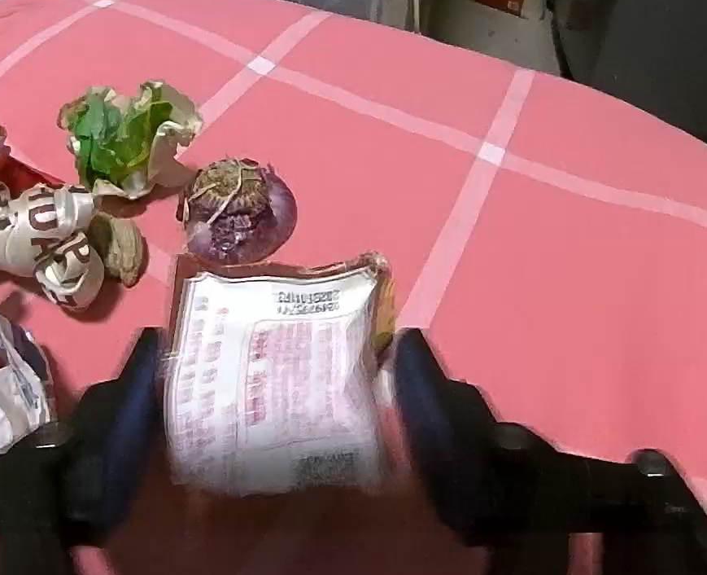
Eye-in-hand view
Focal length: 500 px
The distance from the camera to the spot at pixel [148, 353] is 10.1 cm.
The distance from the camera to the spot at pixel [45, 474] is 6.4 cm.
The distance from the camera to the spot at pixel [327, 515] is 10.7 cm.
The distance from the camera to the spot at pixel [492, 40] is 115.4 cm.
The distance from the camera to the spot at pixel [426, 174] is 17.2 cm.
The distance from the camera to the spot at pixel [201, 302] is 11.3 cm.
